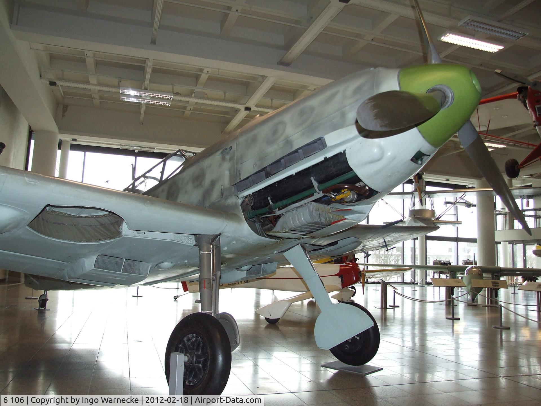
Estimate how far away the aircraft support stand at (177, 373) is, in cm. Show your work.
Edges: (178, 352), (175, 394)
Physical size ≈ 27.5 cm
Size in pixels = √((178 − 175)² + (394 − 352)²) = 42 px
Focal length ≈ 390 px
Distance = focal length × physical size / size in pixels = 390 × 27.5 / 42 = 255.4 cm
